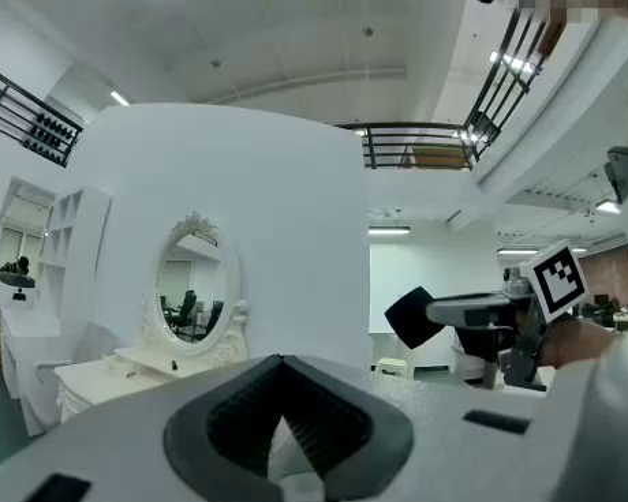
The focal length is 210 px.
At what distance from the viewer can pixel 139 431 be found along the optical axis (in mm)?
32

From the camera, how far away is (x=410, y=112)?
4.363m

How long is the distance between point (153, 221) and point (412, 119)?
18.959 ft

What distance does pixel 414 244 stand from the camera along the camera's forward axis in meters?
3.691

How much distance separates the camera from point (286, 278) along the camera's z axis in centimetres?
87.2

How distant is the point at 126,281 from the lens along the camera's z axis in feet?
3.194

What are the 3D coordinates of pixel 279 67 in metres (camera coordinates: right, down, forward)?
(-0.583, -4.013, 3.607)

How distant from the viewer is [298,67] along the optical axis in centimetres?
366.3

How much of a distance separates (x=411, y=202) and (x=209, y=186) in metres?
2.993

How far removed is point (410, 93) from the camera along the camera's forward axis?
12.847ft

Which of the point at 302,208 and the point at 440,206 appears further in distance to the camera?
the point at 440,206

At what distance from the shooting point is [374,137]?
2990mm

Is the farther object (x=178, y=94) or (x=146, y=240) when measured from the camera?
(x=178, y=94)

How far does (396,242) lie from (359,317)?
10.658ft

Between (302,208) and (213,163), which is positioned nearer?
(302,208)

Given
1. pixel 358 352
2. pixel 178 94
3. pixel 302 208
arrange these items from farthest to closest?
pixel 178 94 > pixel 302 208 > pixel 358 352

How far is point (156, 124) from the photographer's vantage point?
4.276 feet

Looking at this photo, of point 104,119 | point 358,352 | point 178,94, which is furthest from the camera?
point 178,94

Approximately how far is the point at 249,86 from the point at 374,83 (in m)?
2.850

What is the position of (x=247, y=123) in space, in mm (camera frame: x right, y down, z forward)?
(-385, -805, 1124)

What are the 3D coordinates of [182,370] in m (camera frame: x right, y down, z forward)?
(-0.555, 0.528, 0.698)

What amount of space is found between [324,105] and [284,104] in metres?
0.951

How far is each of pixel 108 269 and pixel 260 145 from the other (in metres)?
1.363
